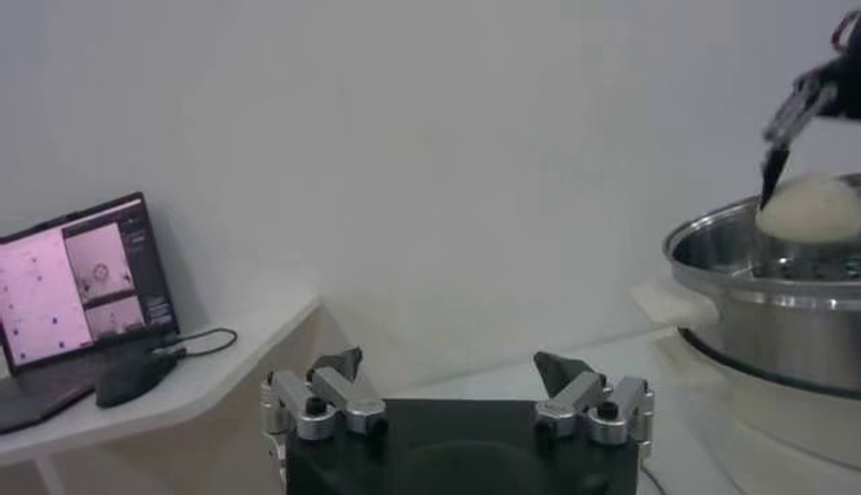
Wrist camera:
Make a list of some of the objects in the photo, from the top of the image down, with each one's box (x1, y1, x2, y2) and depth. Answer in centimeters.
laptop: [0, 192, 179, 433], 77.4 cm
stainless steel steamer pot: [663, 198, 861, 398], 28.0 cm
black computer mouse: [96, 351, 183, 408], 50.8 cm

